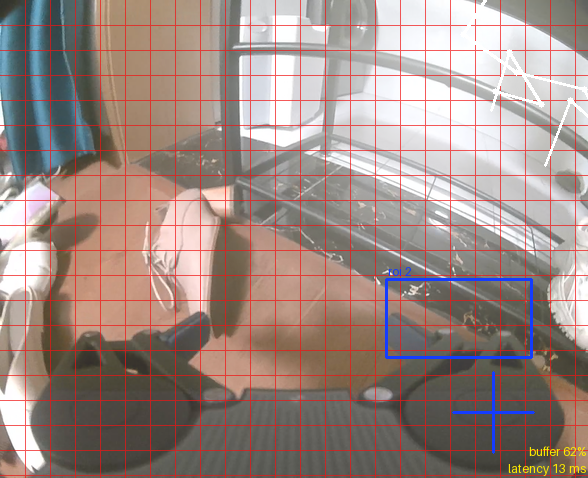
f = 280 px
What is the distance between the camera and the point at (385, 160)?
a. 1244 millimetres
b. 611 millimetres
b. 611 millimetres
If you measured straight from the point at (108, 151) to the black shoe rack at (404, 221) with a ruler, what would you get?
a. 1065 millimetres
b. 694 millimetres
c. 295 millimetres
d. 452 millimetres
b. 694 millimetres
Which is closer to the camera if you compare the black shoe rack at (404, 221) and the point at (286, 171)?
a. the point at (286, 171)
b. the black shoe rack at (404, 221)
b. the black shoe rack at (404, 221)
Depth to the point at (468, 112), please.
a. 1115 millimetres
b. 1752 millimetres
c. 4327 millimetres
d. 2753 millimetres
a. 1115 millimetres
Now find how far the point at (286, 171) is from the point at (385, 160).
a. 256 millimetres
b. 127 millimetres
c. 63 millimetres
a. 256 millimetres
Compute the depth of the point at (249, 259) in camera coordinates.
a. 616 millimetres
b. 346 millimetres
b. 346 millimetres
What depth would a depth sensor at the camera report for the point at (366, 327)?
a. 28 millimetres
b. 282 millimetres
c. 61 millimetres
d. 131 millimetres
b. 282 millimetres
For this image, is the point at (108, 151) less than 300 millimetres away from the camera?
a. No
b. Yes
a. No
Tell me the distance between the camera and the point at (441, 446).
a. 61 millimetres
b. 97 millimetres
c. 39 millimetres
c. 39 millimetres
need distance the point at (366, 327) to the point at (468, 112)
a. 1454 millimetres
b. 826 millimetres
a. 1454 millimetres
